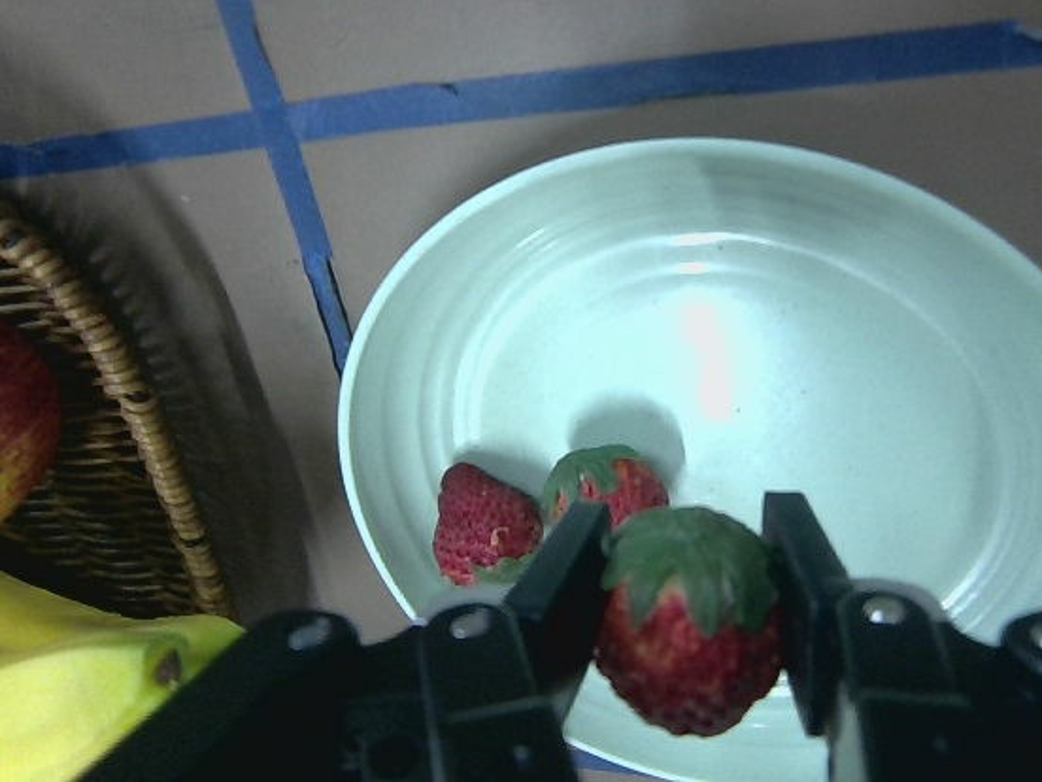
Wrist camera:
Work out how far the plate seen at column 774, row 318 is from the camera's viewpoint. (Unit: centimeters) Close to 20.8 centimeters.
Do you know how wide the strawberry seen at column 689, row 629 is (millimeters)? About 27 millimeters.
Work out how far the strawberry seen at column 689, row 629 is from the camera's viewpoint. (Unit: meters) Close to 0.128 meters.
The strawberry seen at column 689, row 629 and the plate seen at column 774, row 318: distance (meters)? Close to 0.096 meters.
